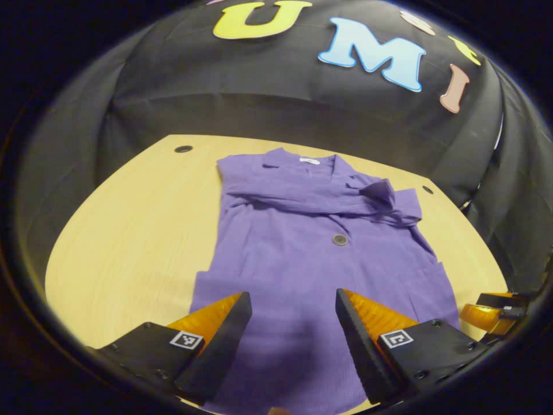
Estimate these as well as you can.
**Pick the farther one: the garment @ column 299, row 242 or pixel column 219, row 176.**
pixel column 219, row 176

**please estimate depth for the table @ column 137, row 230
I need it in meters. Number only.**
0.234

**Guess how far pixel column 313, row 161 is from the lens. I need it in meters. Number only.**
0.505

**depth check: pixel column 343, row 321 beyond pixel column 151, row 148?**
no

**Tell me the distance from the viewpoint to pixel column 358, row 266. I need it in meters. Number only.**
0.231

